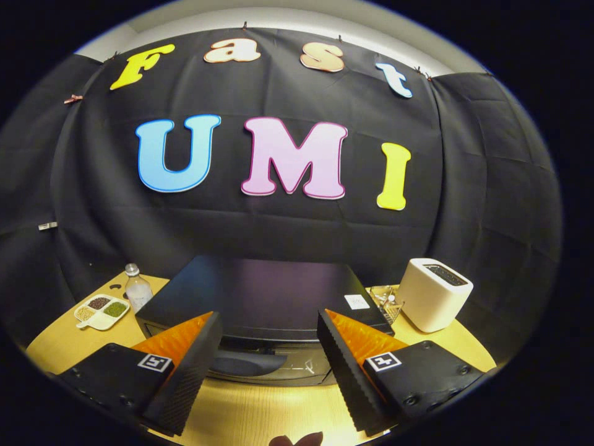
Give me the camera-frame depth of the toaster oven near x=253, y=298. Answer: 0.236 metres
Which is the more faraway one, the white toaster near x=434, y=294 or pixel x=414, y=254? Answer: Pixel x=414, y=254
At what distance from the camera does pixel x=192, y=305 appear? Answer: 0.199 metres
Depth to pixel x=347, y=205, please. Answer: 0.694 metres
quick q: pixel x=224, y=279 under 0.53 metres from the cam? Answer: Yes
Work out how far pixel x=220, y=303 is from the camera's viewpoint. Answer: 0.215 metres
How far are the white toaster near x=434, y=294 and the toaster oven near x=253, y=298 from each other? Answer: 0.385 metres
